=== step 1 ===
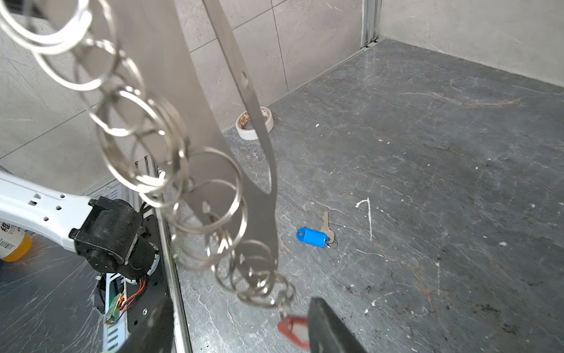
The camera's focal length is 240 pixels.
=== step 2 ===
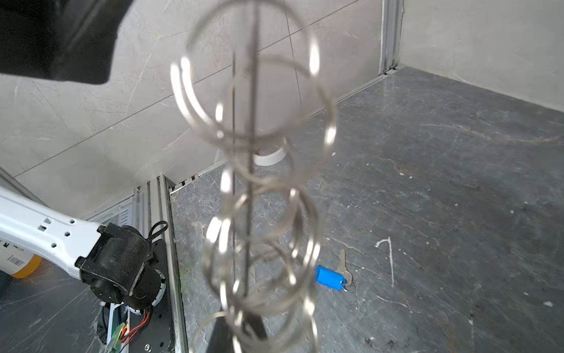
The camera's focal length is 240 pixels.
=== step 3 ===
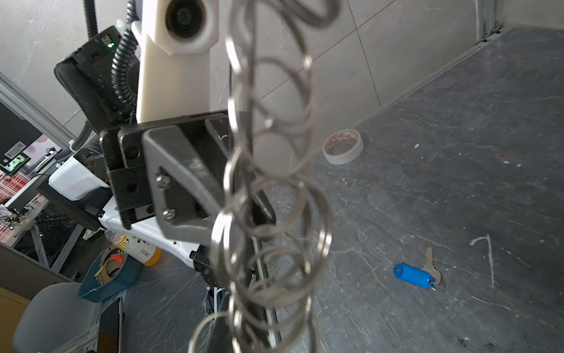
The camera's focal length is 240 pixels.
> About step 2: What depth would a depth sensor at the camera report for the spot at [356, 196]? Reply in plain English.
The picture puts the spot at [356, 196] at a depth of 0.46 m.
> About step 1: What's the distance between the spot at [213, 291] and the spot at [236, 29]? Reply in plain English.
Between the spot at [213, 291] and the spot at [236, 29], the distance is 0.54 m.
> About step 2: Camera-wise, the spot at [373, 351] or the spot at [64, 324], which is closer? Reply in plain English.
Of the spot at [373, 351] and the spot at [64, 324], nearest the camera position is the spot at [373, 351].
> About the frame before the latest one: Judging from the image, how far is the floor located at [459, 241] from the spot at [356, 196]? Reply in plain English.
Measured point to point, the floor located at [459, 241] and the spot at [356, 196] are 0.14 m apart.
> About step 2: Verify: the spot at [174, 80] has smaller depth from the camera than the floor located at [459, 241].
no
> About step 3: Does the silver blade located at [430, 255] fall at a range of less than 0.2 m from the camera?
no
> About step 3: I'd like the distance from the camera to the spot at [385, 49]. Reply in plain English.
The spot at [385, 49] lies at roughly 0.67 m from the camera.
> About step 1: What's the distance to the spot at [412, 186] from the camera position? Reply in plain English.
In camera coordinates, the spot at [412, 186] has a depth of 0.42 m.
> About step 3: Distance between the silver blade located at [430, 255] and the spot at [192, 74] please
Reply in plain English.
Taking depth into account, the silver blade located at [430, 255] and the spot at [192, 74] are 0.41 m apart.
